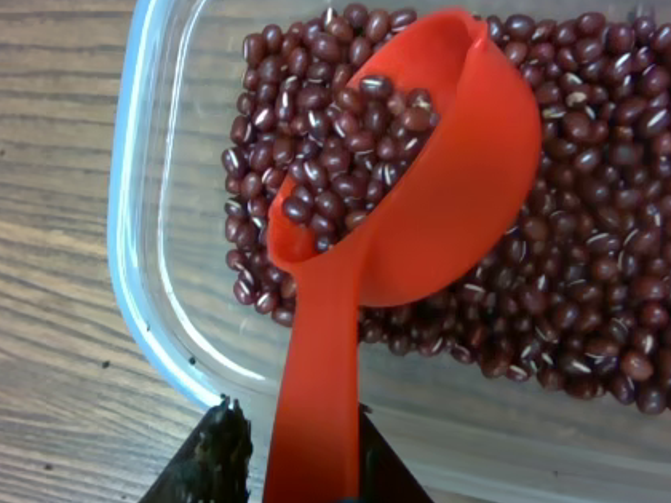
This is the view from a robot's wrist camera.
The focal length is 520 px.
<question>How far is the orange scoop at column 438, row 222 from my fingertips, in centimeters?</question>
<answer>5.4 cm</answer>
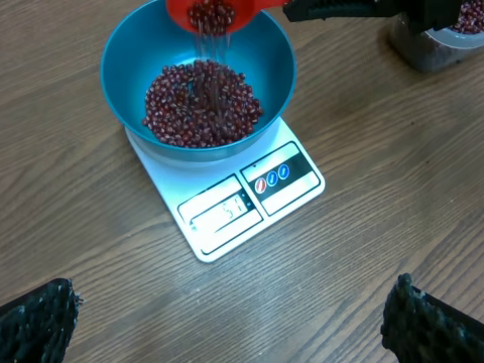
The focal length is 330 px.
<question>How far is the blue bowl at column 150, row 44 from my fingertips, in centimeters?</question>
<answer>30.0 cm</answer>
